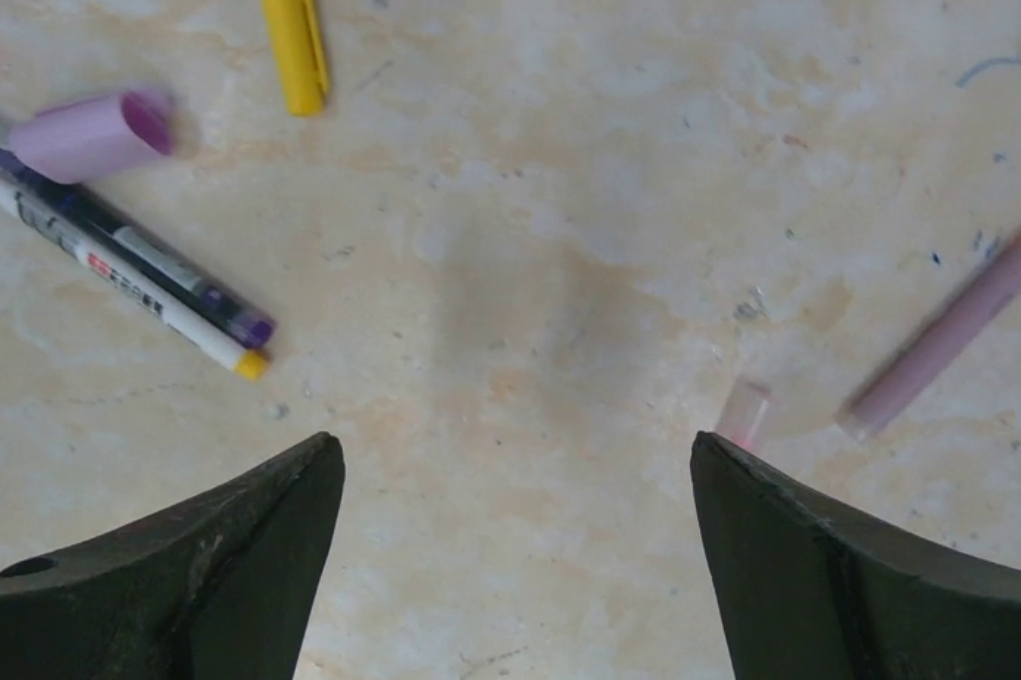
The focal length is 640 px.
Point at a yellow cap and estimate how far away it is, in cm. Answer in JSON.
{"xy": [309, 89], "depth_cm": 19.7}
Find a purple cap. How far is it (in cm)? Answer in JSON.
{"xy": [97, 136], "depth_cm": 19.0}
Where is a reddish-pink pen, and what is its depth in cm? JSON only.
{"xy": [884, 398], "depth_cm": 21.6}
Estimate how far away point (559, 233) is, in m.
0.212
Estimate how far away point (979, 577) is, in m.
0.070
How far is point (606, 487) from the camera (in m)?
0.235
